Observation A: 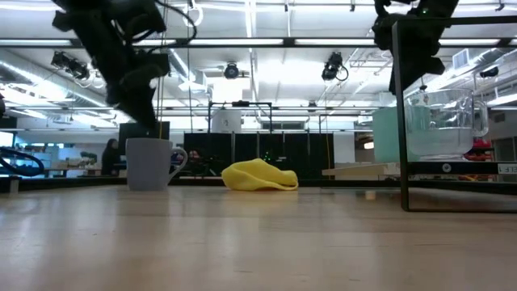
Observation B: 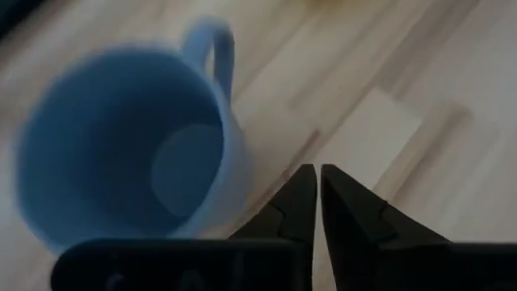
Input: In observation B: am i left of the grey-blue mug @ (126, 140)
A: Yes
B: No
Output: B
